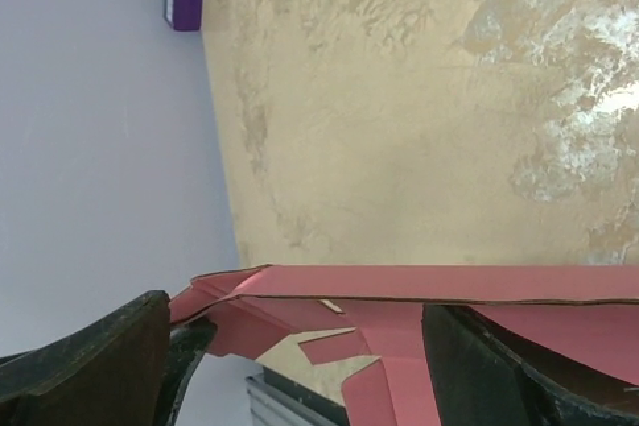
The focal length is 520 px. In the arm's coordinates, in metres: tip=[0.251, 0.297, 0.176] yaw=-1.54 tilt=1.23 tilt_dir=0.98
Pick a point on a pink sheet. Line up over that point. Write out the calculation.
Pink sheet: pixel (611, 318)
Going straight down, the gripper lands at: (366, 289)
Offset right in the picture: about 0.019 m
Offset up in the picture: about -0.018 m
Picture right, in the arm's axes = (cos(yaw), sin(yaw)) = (cos(-1.54), sin(-1.54)) = (0.031, -1.000)
Picture up, in the arm's axes = (-sin(yaw), cos(yaw)) = (1.000, 0.031)
Move = offset right * picture right + offset up * picture up = 0.019 * (0.031, -1.000) + (-0.018) * (1.000, 0.031) = (-0.017, -0.020) m
New position = tip + move = (0.251, 0.297) + (-0.017, -0.020) = (0.234, 0.277) m
Distance to move = sqrt((-0.017)^2 + (-0.020)^2) = 0.026 m
Lined up before moving (within 0.02 m)? 0.026 >= 0.02, so no
